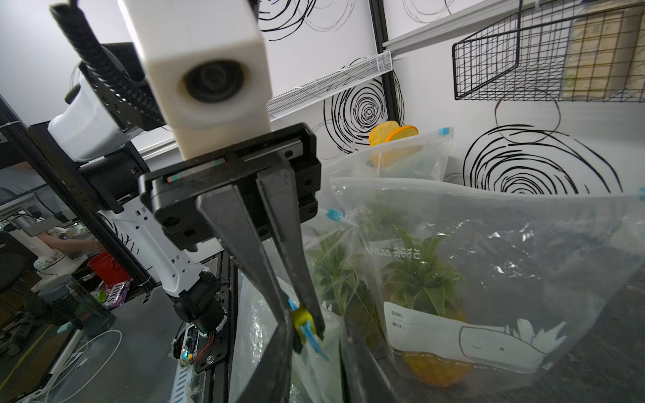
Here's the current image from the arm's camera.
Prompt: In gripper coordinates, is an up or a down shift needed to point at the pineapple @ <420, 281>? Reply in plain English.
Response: Move the gripper down.

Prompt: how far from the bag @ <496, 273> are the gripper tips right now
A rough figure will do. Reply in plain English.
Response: approx 20 centimetres

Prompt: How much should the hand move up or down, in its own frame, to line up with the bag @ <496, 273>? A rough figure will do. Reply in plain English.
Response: Move 6 centimetres down.

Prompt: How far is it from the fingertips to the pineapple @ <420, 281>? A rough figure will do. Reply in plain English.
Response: About 19 centimetres.

